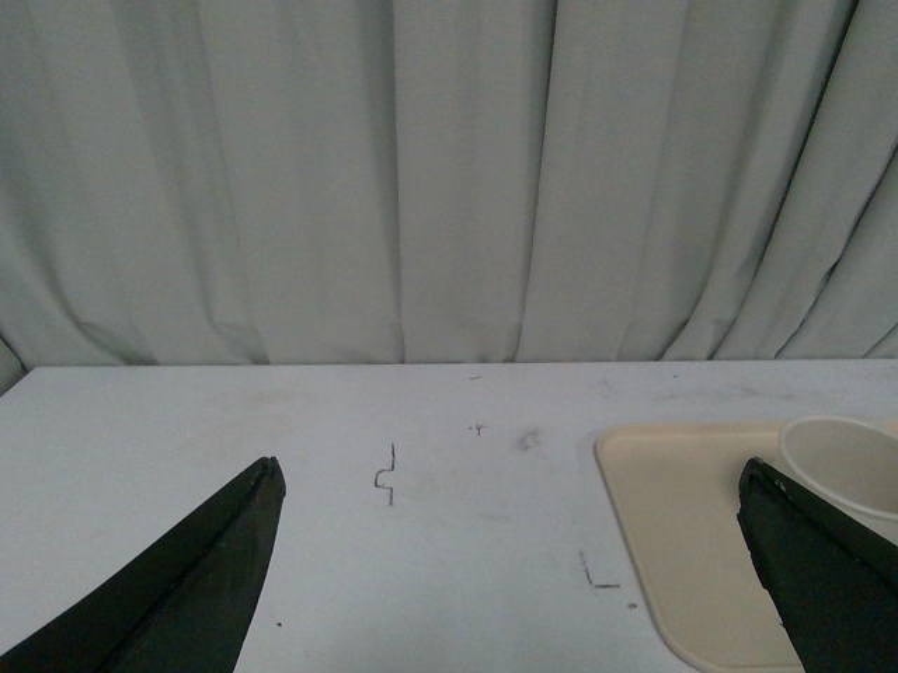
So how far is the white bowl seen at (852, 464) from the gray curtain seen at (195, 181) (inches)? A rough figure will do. 22 in
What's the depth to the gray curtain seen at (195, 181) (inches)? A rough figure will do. 19 in
